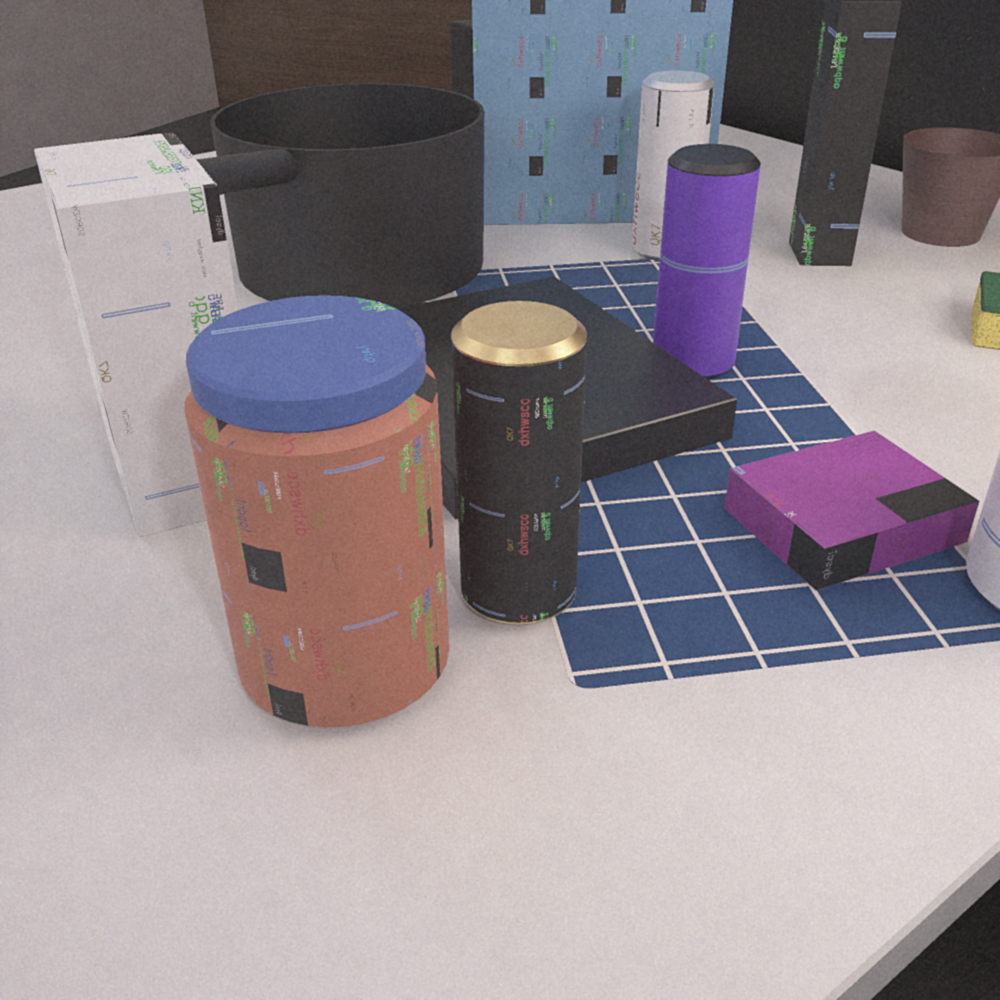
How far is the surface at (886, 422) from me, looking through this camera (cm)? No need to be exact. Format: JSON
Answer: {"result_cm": 60}
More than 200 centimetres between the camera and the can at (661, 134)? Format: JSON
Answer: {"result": false}
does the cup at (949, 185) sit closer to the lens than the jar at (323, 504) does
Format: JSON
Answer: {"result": false}
